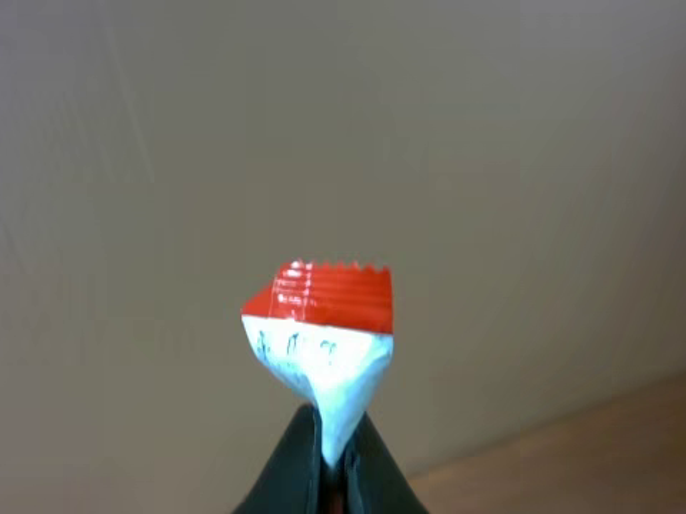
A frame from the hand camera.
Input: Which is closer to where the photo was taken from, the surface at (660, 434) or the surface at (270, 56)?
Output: The surface at (270, 56)
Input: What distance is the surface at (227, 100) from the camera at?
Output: Roughly 30.0cm
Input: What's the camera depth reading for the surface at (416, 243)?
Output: Roughly 38.4cm
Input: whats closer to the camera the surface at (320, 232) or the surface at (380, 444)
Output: The surface at (380, 444)
